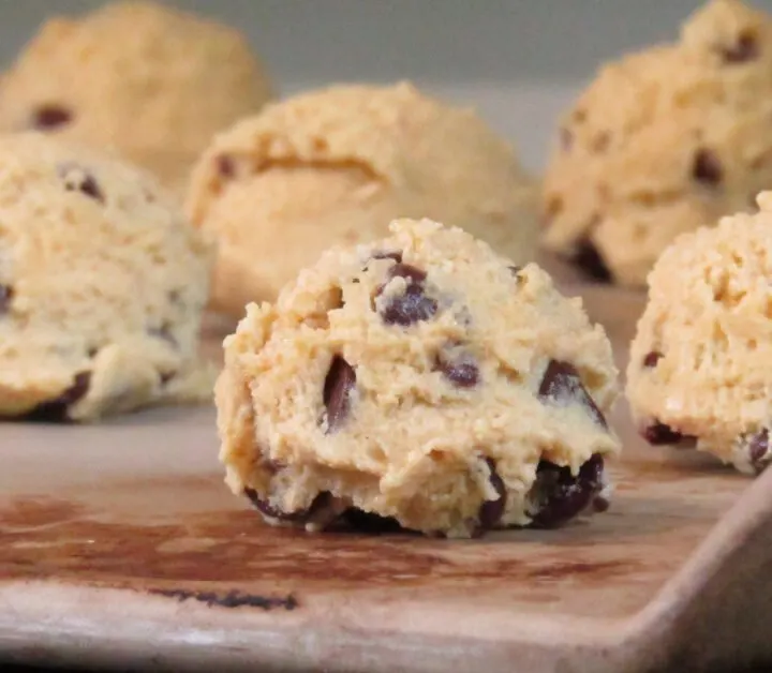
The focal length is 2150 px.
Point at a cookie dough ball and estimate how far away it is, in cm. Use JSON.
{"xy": [418, 393], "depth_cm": 24.2}
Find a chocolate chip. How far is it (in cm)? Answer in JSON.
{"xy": [338, 392], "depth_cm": 24.3}
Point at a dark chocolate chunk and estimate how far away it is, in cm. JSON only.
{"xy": [280, 513], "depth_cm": 24.3}
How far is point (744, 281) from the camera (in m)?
0.273
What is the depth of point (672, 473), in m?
0.274
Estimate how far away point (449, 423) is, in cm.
24.0
